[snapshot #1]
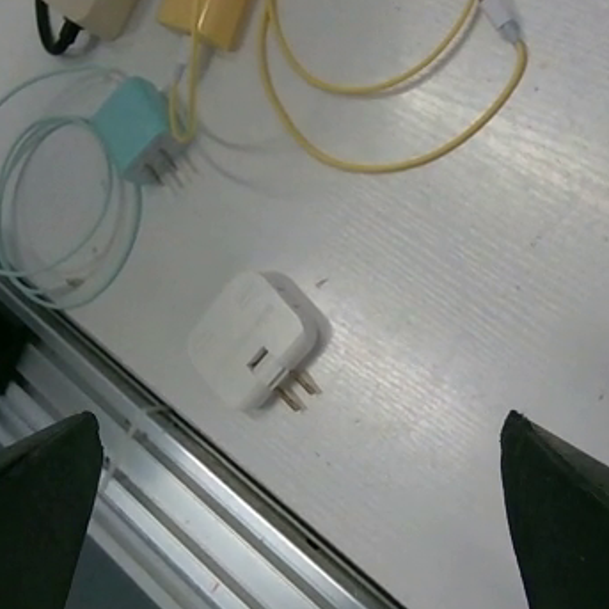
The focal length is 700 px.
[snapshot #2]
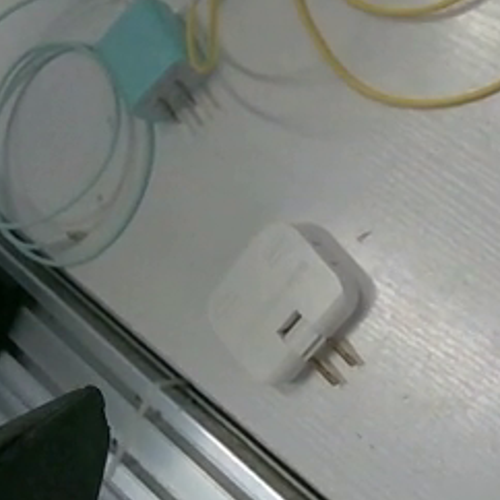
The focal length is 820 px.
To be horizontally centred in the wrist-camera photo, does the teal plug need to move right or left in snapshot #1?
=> right
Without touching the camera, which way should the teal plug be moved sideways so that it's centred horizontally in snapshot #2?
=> right
